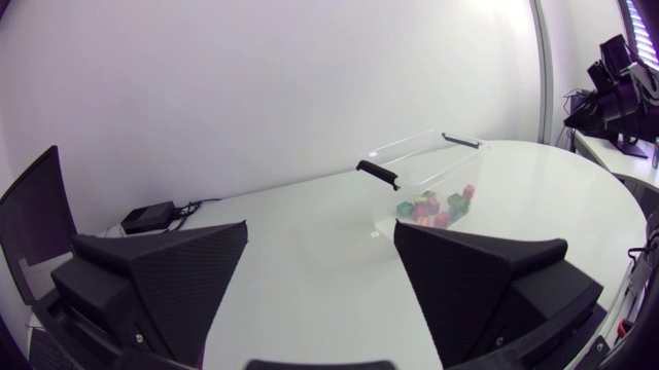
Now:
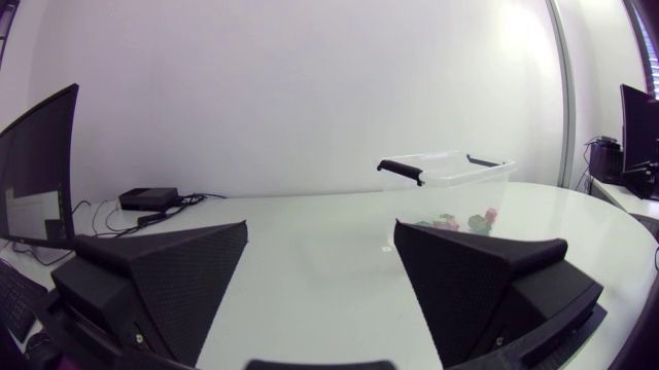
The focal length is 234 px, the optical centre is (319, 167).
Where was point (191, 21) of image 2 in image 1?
[148, 34]
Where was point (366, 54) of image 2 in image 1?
[332, 38]
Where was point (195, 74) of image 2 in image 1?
[164, 88]
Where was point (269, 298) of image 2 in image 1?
[284, 299]
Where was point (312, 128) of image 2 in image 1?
[289, 120]
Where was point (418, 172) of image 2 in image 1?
[394, 177]
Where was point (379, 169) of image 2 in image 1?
[358, 169]
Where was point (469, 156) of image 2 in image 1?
[444, 135]
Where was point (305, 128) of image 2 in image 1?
[282, 121]
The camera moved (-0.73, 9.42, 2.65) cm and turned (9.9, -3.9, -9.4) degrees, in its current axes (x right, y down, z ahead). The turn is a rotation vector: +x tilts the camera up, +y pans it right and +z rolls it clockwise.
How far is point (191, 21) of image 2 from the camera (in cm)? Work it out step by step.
Same point in image 1: (148, 34)
Lens distortion: too large to triangulate
Depth ≈ 65.2 cm
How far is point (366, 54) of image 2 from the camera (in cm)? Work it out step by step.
Same point in image 1: (332, 38)
Lens distortion: too large to triangulate
Depth ≈ 71.2 cm
